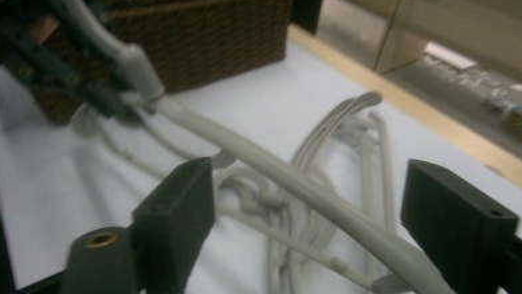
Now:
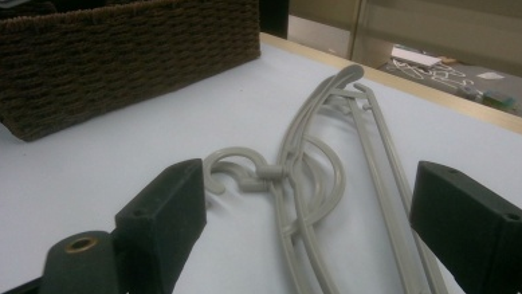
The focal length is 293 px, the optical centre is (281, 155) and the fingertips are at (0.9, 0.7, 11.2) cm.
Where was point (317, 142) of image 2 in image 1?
[320, 173]
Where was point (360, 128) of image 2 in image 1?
[364, 160]
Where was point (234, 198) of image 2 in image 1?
[236, 217]
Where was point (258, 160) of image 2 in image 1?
[262, 185]
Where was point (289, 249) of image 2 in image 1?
[275, 278]
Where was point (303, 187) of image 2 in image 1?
[299, 218]
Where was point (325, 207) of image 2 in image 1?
[314, 246]
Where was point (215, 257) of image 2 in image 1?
[212, 273]
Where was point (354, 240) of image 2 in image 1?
[335, 290]
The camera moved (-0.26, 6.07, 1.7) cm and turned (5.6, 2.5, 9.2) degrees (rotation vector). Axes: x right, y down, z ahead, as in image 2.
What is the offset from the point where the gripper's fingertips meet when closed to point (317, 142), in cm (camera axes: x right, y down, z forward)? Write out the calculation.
Match in image 1: (320, 173)
Lens distortion: small
With the camera's turn undone = (320, 173) rotated by (-5.6, -2.5, -9.2) degrees = (312, 196)
Disparity in y = 196 - 142 = 54 px
Pixels from centre = 196 - 155 = 41 px
Depth = (focal length * move down - pixels from centre * move ahead) / disparity = (293 * 6.07 - 41 * 1.7) / 54 = (1778.51 - 69.7) / 54 = 1708.81 / 54 = 31.6 cm
Right of the camera = (x - centre x) * depth / focal length = (317 - 281) * 31.6 / 293 = 3.9 cm
Down from the camera = (y - centre y) * depth / focal length = (142 - 155) * 31.6 / 293 = -1.4 cm
From the fingertips = (right, down, depth) - fingertips = (3.9, -1.4, 31.6) - (0.9, 0.7, 11.2) = (3.0, -2.1, 20.4) cm
Is that point where the fingertips would close? no
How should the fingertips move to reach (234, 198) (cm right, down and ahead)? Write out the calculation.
Match in image 1: (236, 217)
Lens distortion: small
With the camera's turn undone = (236, 217) rotated by (-5.6, -2.5, -9.2) degrees = (235, 256)
Disparity in y = 256 - 198 = 58 px
Pixels from centre = 256 - 155 = 101 px
Depth = (focal length * move down - pixels from centre * move ahead) / disparity = (293 * 6.07 - 101 * 1.7) / 58 = (1778.51 - 171.7) / 58 = 1606.81 / 58 = 27.7 cm
Right of the camera = (x - centre x) * depth / focal length = (234 - 281) * 27.7 / 293 = -4.4 cm
Down from the camera = (y - centre y) * depth / focal length = (198 - 155) * 27.7 / 293 = 4.1 cm
From the fingertips = (right, down, depth) - fingertips = (-4.4, 4.1, 27.7) - (0.9, 0.7, 11.2) = (-5.3, 3.4, 16.5) cm
Is that point where the fingertips would close? no
